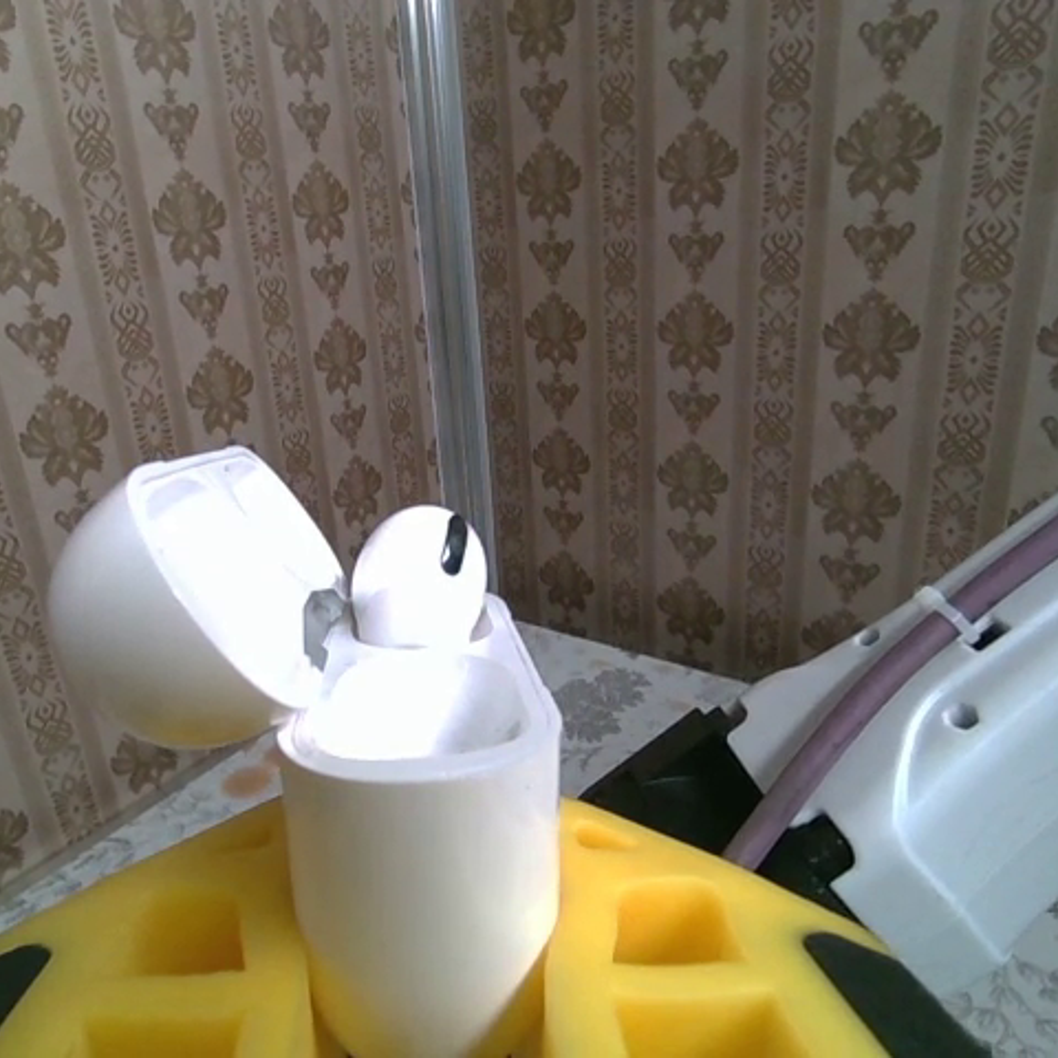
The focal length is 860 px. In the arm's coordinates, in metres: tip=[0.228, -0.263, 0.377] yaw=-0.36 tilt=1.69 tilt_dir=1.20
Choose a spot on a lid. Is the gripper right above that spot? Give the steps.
Lid: pixel (157, 596)
Going straight down, the gripper lands at: (425, 844)
Offset right in the picture ≈ -0.013 m
Offset up in the picture ≈ -0.027 m (as if seen from straight overhead; perspective puts the point's pixel above the landing spot)
Picture right, in the arm's axes = (cos(yaw), sin(yaw)) = (cos(-0.36), sin(-0.36)) = (0.936, -0.352)
Picture up, in the arm's axes = (-sin(yaw), cos(yaw)) = (0.352, 0.936)
Move = offset right × picture right + offset up × picture up = -0.013 × (0.936, -0.352) + (-0.027) × (0.352, 0.936) = (-0.022, -0.021) m
Goal = tip + move = (0.228, -0.263) + (-0.022, -0.021) = (0.206, -0.284) m
Length of the move = √((-0.022)² + (-0.021)²) = 0.030 m
Lined up (within 0.02 m)? 0.030 ≥ 0.02, so no
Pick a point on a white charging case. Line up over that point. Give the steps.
White charging case: pixel (419, 816)
Going straight down, the gripper lands at: (425, 844)
Offset right in the picture ≈ 0.002 m
Offset up in the picture ≈ -0.029 m (as if seen from straight overhead; perspective puts the point's pixel above the landing spot)
Picture right, in the arm's axes = (cos(yaw), sin(yaw)) = (cos(-0.36), sin(-0.36)) = (0.936, -0.352)
Picture up, in the arm's axes = (-sin(yaw), cos(yaw)) = (0.352, 0.936)
Move = offset right × picture right + offset up × picture up = 0.002 × (0.936, -0.352) + (-0.029) × (0.352, 0.936) = (-0.008, -0.028) m
Goal = tip + move = (0.228, -0.263) + (-0.008, -0.028) = (0.220, -0.291) m
Length of the move = √((-0.008)² + (-0.028)²) = 0.029 m
Lined up to begin with (within 0.02 m)? 0.029 ≥ 0.02, so no
